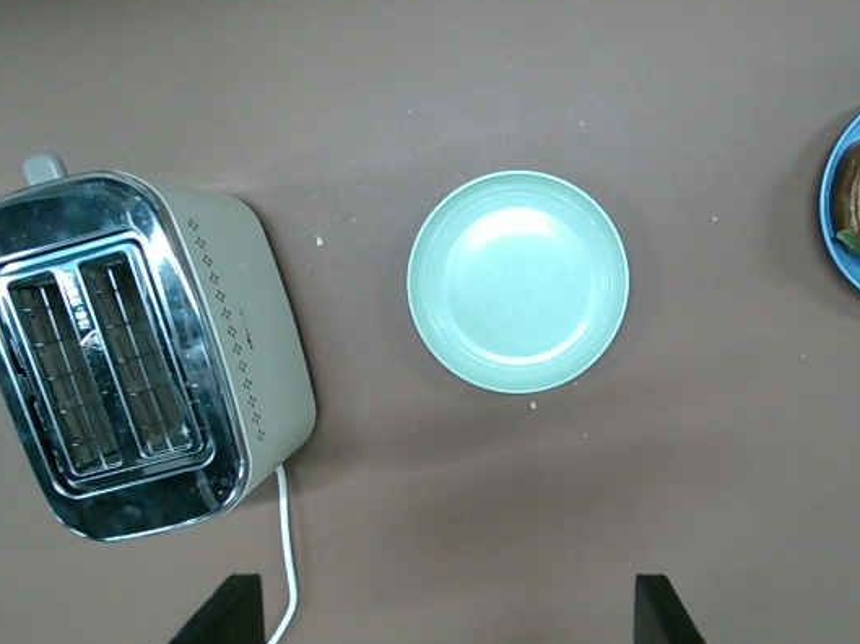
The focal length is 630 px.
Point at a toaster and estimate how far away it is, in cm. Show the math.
Location: (137, 329)
Edges: (84, 175), (204, 519)
Span in the image = sqrt((204 - 84)**2 + (519 - 175)**2) = 364 px
Physical span ~ 24.2 cm
Depth = focal length * physical span / span in the image = 630 * 24.2 / 364 = 41.9 cm
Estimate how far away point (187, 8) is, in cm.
56.0
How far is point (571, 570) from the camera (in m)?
0.628
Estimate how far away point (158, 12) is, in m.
0.562
